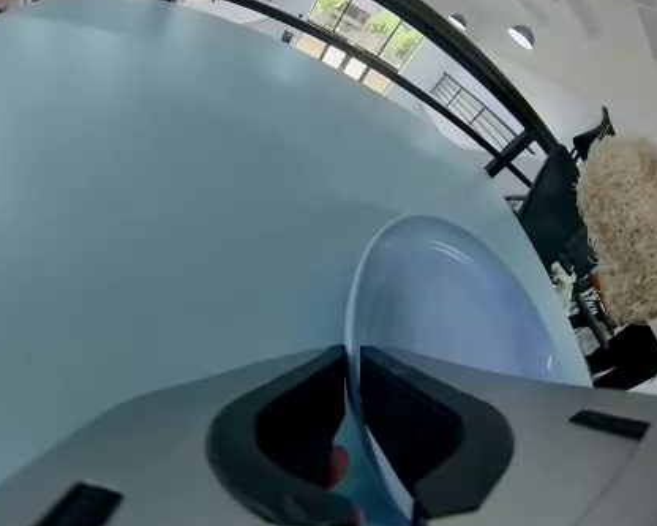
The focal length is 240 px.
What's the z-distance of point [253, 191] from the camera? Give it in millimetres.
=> 164 millimetres
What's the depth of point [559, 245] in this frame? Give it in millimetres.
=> 676 millimetres
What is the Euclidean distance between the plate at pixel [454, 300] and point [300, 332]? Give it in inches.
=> 4.9 inches
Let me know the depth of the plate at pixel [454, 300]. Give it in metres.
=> 0.176 metres
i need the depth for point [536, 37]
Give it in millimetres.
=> 2405 millimetres
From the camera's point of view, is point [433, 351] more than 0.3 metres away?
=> No
